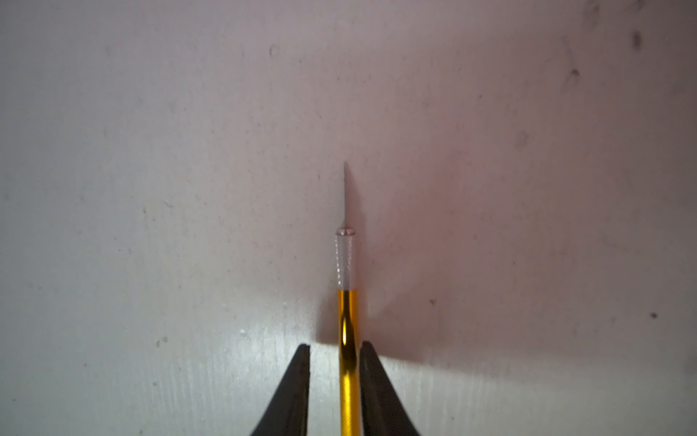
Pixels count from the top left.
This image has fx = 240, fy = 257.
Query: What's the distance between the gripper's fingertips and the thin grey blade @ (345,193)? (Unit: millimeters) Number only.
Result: 60
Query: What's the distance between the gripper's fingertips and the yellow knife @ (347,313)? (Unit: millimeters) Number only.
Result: 15
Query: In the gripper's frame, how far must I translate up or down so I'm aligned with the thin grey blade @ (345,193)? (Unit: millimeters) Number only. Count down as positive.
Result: -53
